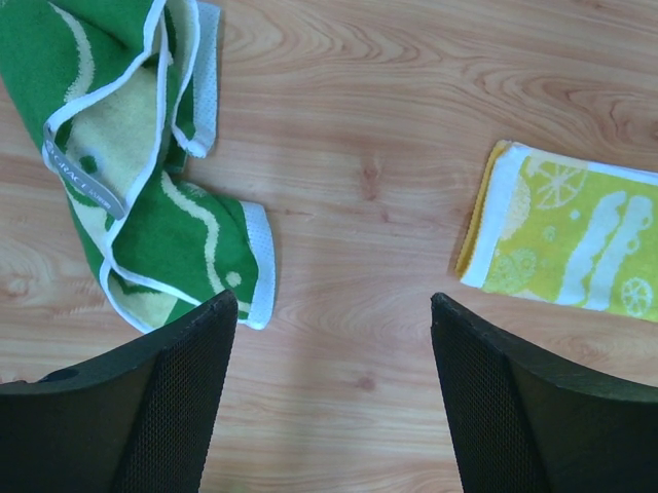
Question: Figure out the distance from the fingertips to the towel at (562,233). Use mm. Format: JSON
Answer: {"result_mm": 257}

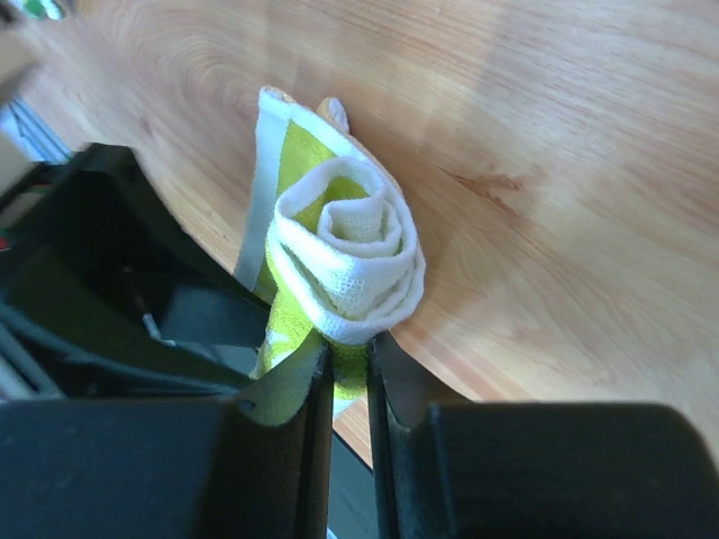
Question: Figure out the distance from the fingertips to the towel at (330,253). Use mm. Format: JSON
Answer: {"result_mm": 42}

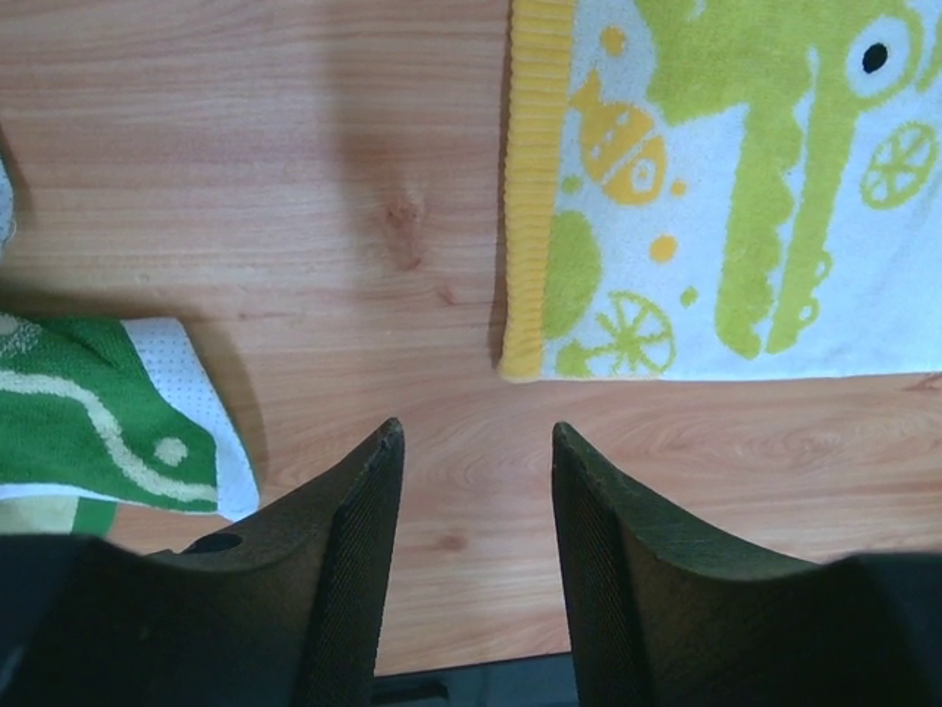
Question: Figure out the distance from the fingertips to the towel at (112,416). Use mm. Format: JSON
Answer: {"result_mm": 149}

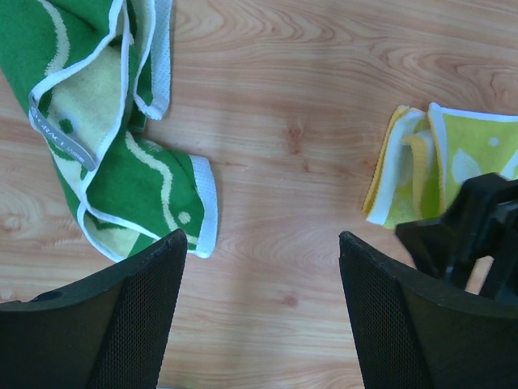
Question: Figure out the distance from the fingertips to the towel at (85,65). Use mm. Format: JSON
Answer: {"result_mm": 178}

